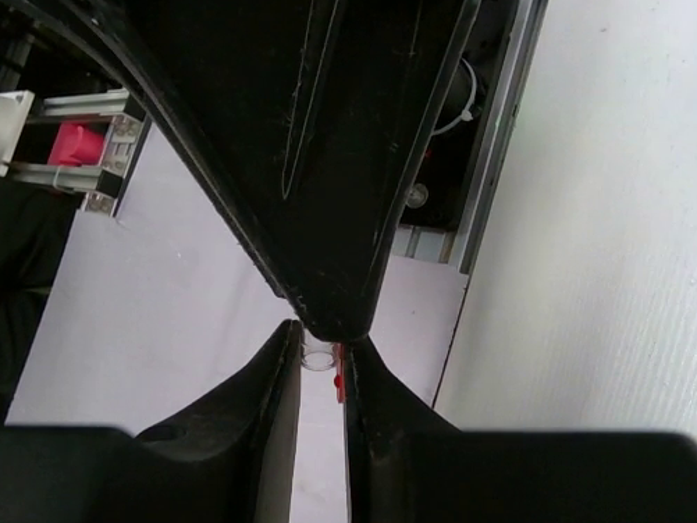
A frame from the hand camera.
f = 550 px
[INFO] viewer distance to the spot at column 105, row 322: 653 mm
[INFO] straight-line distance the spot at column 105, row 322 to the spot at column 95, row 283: 69 mm
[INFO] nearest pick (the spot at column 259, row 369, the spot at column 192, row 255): the spot at column 259, row 369
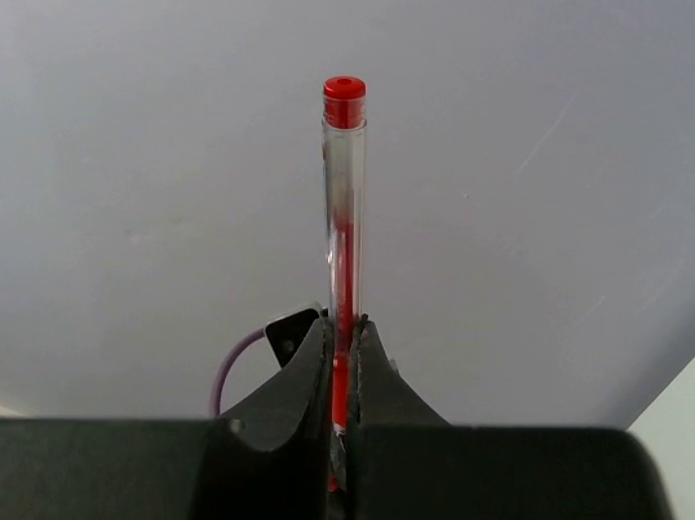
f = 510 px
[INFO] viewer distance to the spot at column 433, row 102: 569 mm
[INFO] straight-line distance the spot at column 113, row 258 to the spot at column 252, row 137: 256 mm
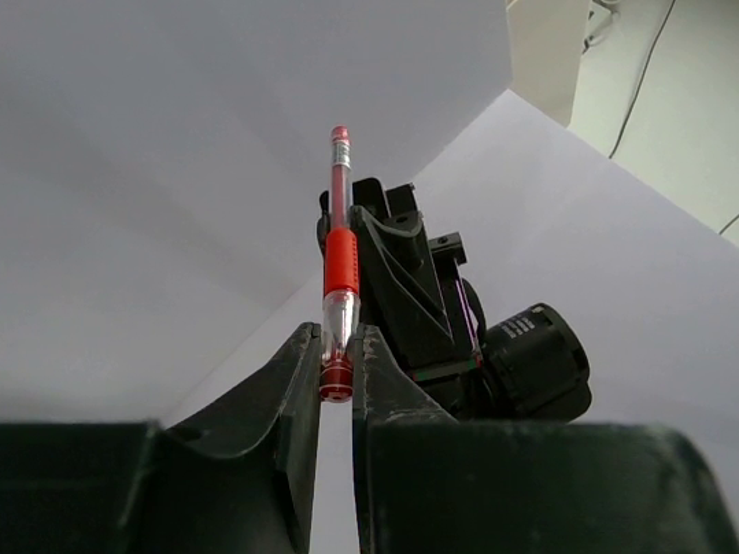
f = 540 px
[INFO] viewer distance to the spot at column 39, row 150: 521 mm
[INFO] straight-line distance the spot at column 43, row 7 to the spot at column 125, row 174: 199 mm
